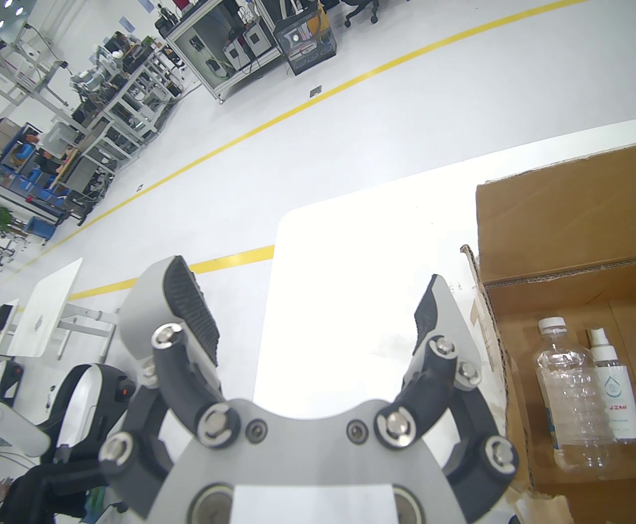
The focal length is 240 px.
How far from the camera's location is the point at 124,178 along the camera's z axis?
383.0cm

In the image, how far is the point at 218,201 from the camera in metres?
2.091

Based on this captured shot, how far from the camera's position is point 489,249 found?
22.9cm

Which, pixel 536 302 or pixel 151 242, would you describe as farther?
pixel 151 242

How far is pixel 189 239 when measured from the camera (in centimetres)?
206.8

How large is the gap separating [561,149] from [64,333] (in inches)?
154.81

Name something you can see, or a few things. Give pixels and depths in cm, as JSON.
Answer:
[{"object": "box", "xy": [547, 223], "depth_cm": 19.6}]

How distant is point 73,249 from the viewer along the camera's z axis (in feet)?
11.998

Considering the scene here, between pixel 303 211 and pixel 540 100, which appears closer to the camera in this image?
pixel 303 211

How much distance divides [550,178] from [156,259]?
2613 millimetres

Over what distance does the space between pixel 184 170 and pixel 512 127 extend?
2.990 metres

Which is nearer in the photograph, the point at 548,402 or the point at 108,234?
the point at 548,402

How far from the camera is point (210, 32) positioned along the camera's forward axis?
8.449 ft

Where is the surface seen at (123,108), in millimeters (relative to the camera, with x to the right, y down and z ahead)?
(-3154, -2643, 3773)

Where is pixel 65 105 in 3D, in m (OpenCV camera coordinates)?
(-4.566, -2.956, 3.958)

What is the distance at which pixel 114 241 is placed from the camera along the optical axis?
2.905 meters

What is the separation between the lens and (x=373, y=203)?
0.562 m

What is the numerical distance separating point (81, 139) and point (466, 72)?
5.790 m
